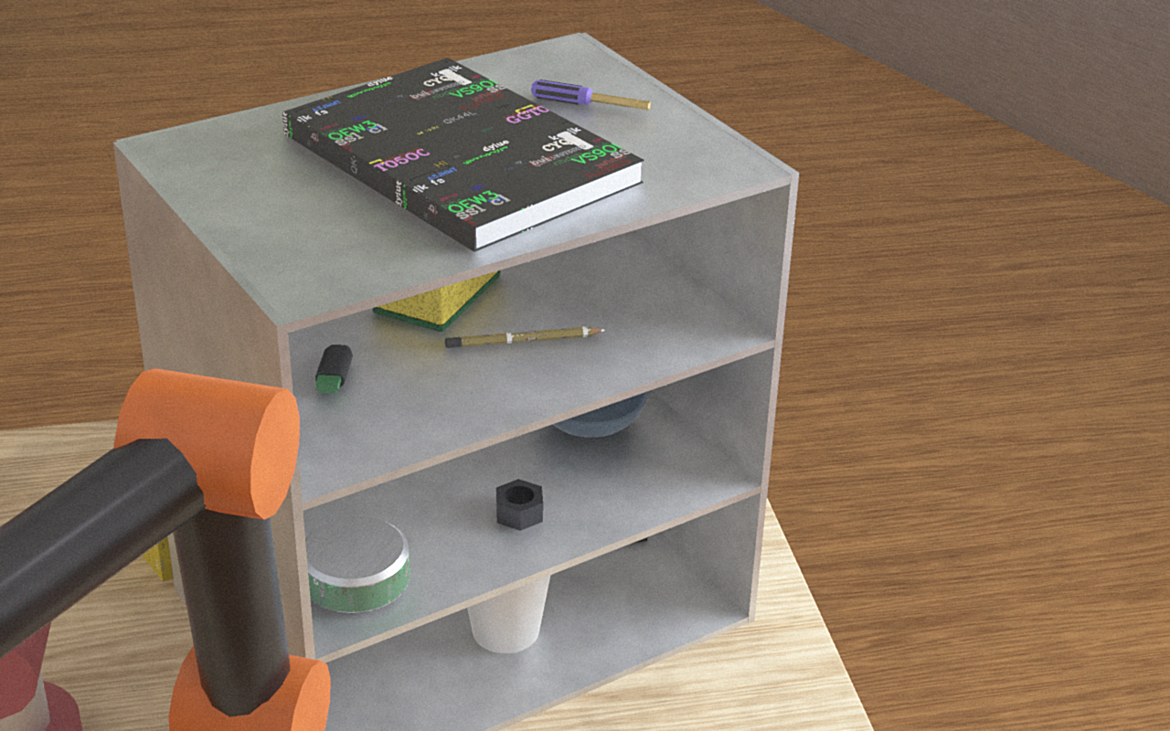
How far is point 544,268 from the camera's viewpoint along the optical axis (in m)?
1.537

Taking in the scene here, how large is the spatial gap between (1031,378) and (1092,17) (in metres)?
1.004

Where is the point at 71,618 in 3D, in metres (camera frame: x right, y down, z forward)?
(-0.462, 0.227, 1.608)

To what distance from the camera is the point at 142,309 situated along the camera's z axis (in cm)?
145.7

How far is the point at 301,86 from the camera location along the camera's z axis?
425.0 centimetres

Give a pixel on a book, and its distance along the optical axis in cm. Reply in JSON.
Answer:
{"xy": [462, 152], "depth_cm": 134.6}

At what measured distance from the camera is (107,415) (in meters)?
3.121

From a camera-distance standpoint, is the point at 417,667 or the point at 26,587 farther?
the point at 417,667

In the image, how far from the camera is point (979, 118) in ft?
13.731

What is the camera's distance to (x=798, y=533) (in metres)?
2.891

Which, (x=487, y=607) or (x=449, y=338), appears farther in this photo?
(x=487, y=607)

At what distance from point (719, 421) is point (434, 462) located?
0.340 m

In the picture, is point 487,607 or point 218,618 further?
point 487,607

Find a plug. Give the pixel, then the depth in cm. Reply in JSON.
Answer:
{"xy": [333, 368], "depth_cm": 137.7}

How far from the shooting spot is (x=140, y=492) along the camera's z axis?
1.090m

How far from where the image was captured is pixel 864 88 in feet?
14.141

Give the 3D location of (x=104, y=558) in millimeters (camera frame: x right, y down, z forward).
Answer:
(-290, 117, 1079)

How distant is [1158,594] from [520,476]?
158.9 centimetres

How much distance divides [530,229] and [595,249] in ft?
0.921
